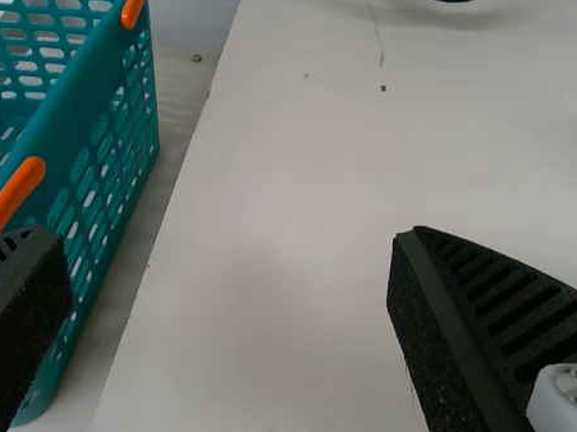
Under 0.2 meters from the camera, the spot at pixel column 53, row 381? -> no
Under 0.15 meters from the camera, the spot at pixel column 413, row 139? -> no
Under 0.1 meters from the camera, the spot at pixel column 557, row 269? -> no
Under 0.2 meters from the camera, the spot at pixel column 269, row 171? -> no
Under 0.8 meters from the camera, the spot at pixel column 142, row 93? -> yes
